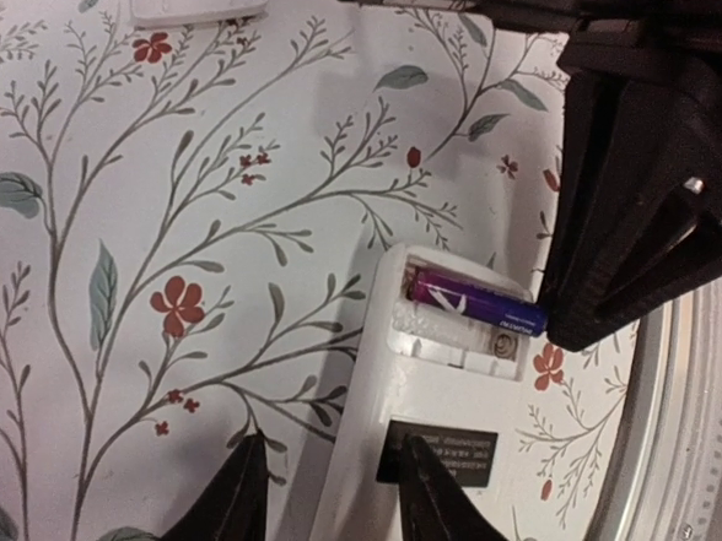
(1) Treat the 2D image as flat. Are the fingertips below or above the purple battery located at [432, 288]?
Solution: below
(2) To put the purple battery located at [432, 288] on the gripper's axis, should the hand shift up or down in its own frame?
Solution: up
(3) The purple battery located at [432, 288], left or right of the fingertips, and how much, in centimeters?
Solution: right: 2.8 centimeters
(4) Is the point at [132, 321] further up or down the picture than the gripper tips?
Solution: up
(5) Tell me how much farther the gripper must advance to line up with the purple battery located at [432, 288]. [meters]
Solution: 0.036 meters
